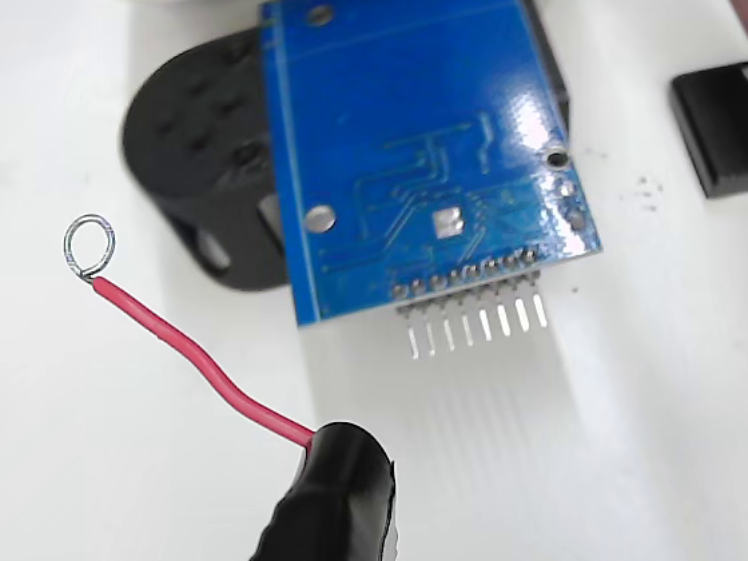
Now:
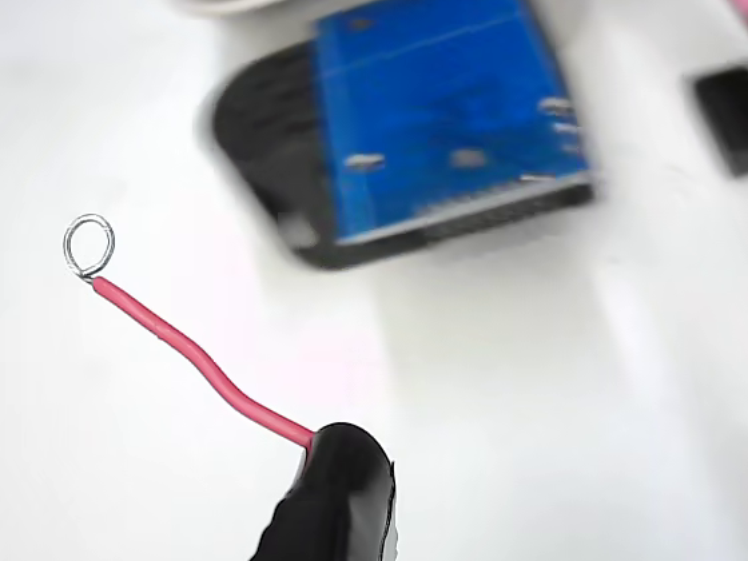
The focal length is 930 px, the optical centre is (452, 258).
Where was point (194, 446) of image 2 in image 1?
[115, 500]
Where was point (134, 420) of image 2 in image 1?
[45, 463]
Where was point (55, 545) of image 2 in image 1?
out of view
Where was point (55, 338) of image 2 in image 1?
out of view
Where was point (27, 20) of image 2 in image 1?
out of view
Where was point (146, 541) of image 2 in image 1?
out of view
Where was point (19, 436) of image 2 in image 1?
out of view
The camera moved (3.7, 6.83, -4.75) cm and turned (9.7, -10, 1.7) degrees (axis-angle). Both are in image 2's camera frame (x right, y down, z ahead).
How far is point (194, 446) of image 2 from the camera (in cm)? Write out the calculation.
Match in image 1: (115, 500)
Lens distortion: too large to triangulate
Depth by eye ≈ 35.0 cm
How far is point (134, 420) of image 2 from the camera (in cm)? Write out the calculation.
Match in image 1: (45, 463)
Lens distortion: too large to triangulate
Depth by eye ≈ 36.5 cm
